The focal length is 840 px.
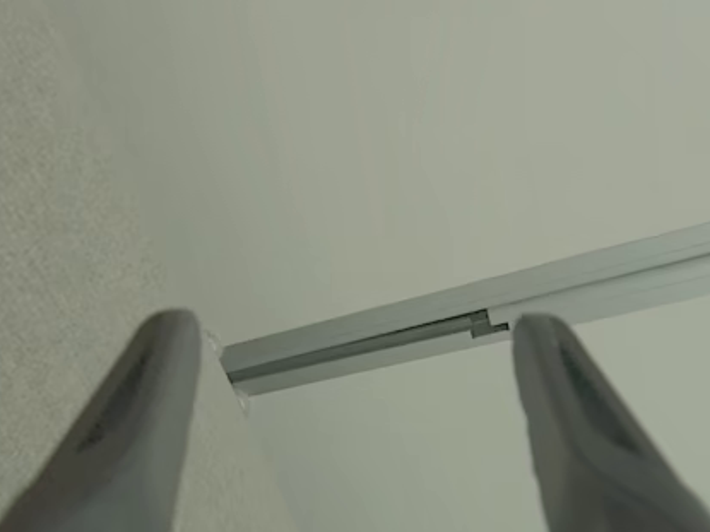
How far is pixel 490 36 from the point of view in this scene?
2.124 feet

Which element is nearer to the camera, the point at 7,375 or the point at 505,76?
the point at 7,375

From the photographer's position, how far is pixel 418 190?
702mm

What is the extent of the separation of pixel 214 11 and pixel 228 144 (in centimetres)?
10.7

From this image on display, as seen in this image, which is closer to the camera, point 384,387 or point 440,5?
point 440,5

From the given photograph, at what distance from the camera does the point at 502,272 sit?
728 millimetres

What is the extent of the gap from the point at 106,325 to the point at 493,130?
42.0cm

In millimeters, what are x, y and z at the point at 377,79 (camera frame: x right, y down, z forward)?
(18, -147, 667)

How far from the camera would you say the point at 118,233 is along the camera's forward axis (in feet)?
1.25

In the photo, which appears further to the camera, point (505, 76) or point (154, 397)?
point (505, 76)

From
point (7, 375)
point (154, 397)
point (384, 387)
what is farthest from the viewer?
point (384, 387)

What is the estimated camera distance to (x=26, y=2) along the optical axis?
360mm

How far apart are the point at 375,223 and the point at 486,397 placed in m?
0.20

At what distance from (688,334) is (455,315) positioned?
8.23 inches

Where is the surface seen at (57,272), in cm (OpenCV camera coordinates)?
(-11.0, 0.3, 31.2)

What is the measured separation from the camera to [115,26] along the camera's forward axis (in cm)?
66.6

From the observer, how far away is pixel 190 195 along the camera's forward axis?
0.72 m

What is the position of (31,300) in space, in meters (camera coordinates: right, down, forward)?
(-0.110, 0.012, 0.288)

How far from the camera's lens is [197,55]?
0.67 metres

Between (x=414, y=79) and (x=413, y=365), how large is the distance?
0.27 metres

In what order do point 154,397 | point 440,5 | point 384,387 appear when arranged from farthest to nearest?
point 384,387
point 440,5
point 154,397

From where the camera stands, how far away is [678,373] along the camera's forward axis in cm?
75.6

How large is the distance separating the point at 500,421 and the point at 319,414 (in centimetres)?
17.5
